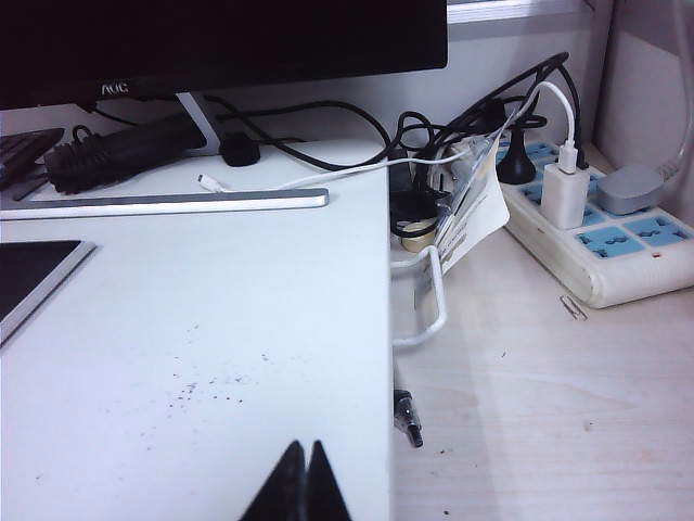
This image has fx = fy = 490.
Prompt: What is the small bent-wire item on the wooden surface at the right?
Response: A paper clip

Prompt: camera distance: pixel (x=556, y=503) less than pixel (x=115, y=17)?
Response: yep

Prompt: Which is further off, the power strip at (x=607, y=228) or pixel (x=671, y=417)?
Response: power strip at (x=607, y=228)

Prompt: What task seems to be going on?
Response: Unclear; gripper over a cluttered desk

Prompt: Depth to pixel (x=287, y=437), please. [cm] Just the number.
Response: 20.9

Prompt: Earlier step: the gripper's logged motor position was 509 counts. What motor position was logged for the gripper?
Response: The logged gripper motor position was 509 counts.

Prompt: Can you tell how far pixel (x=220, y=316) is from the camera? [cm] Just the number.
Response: 28.4

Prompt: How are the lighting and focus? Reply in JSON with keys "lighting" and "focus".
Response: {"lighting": "bright, washed out in places", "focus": "slightly soft"}

